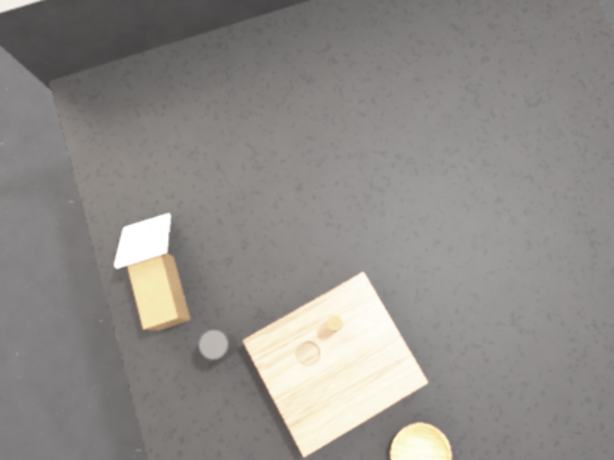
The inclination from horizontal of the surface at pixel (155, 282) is 0 deg.
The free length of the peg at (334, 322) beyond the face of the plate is 2 inches.
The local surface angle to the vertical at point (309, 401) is 90 deg.
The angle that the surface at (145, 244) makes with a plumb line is 44 deg.
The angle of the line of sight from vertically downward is 13 deg.
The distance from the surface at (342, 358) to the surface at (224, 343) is 6 inches.
